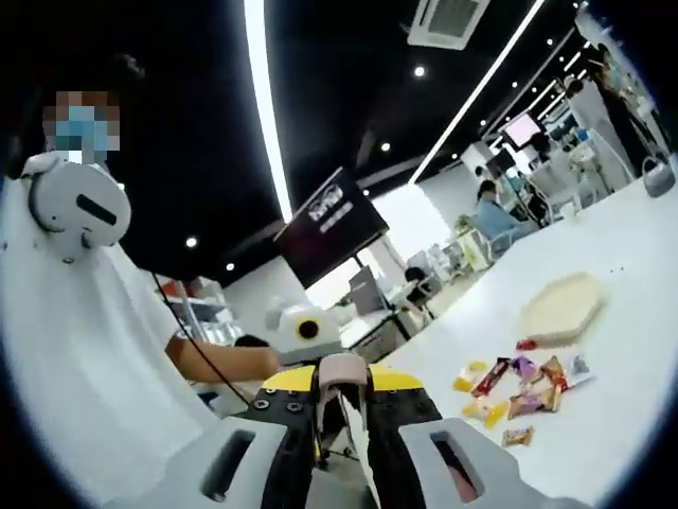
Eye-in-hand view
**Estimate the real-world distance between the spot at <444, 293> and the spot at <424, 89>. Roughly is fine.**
about 352 centimetres

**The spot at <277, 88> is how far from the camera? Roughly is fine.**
about 166 centimetres

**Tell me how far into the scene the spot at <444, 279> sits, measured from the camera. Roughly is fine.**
about 430 centimetres

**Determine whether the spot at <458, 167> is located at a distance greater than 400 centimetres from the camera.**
yep

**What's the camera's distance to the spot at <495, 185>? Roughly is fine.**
about 199 centimetres

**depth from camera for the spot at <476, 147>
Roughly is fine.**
about 465 centimetres

